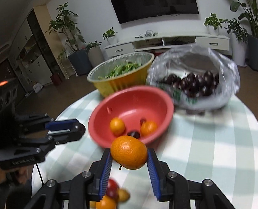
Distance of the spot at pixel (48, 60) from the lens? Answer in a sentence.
Seen from the camera, the spot at pixel (48, 60) lies at a depth of 257 centimetres.
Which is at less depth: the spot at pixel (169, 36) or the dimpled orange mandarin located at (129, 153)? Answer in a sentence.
Between the spot at pixel (169, 36) and the dimpled orange mandarin located at (129, 153), the one closer to the camera is the dimpled orange mandarin located at (129, 153).
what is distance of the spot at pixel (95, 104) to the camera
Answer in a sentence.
The z-distance from the camera to the spot at pixel (95, 104) is 44 centimetres.
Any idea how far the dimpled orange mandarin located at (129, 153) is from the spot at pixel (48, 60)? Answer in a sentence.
distance from the dimpled orange mandarin located at (129, 153) to the spot at pixel (48, 60) is roughly 347 centimetres
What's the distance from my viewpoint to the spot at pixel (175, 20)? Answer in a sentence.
The spot at pixel (175, 20) sits 152 centimetres from the camera.
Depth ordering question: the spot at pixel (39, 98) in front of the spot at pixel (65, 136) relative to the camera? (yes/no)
no
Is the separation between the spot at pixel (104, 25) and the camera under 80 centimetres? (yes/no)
no
